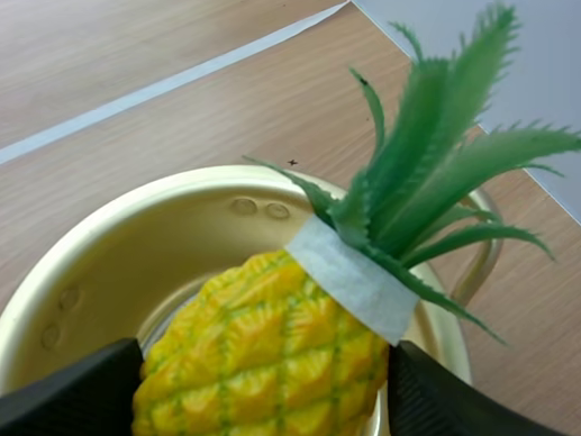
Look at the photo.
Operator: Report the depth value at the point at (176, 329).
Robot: around 10.2 centimetres
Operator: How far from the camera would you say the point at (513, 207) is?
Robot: around 24.7 centimetres
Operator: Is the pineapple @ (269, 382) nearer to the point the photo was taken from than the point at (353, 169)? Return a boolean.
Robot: true
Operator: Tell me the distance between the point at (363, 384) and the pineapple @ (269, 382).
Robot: around 2.3 centimetres
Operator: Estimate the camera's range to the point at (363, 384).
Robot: around 9.6 centimetres
